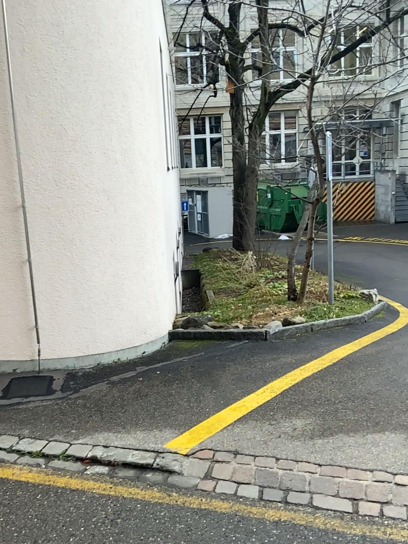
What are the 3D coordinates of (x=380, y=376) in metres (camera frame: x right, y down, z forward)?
(1.35, 0.80, 4.35)

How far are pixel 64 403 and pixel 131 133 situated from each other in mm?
2250

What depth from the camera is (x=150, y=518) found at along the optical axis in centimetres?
259

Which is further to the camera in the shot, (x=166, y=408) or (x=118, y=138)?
(x=118, y=138)

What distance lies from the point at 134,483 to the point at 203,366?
5.69 ft

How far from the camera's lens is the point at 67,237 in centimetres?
438

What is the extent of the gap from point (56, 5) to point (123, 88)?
78 cm

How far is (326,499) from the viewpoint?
2710 mm

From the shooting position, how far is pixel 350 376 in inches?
171

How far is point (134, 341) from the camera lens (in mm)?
4902

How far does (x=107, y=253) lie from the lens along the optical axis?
4618 millimetres

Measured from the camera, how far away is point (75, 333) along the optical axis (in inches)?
178

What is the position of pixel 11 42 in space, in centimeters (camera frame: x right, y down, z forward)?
(-134, -160, 396)

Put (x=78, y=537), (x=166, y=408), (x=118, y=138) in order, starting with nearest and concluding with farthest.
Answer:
(x=78, y=537) → (x=166, y=408) → (x=118, y=138)

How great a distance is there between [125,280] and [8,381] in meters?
1.23

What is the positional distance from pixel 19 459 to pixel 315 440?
65.6 inches

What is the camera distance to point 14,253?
4211 millimetres

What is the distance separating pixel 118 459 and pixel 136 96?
9.77 ft

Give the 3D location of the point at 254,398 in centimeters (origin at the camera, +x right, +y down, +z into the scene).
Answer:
(35, 86, 391)

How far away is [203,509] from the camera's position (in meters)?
2.64

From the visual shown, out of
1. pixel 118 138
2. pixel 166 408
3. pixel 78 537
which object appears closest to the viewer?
pixel 78 537
